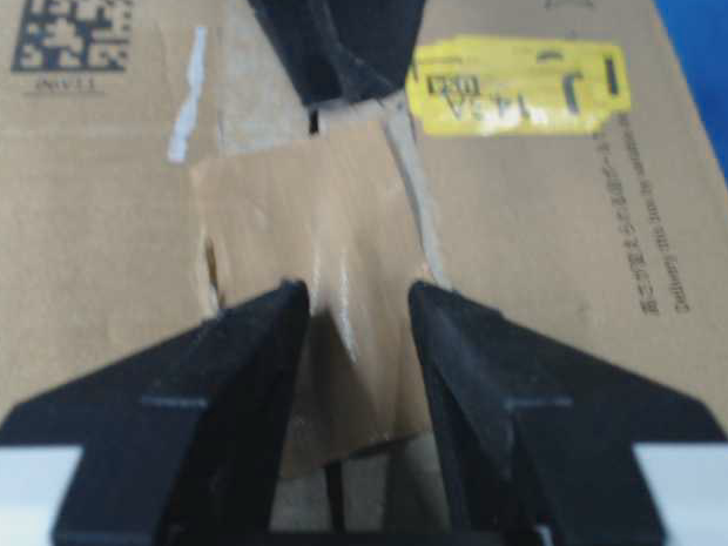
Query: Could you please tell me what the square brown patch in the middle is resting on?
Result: The square brown patch is on a cardboard surface.
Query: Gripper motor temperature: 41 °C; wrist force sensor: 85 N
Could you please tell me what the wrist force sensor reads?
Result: The wrist force sensor reads 85 N.
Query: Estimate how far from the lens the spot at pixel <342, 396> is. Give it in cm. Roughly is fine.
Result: ~16 cm
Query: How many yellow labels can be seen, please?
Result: There is one yellow label.
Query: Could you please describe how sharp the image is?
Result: Somewhat blurry and soft.
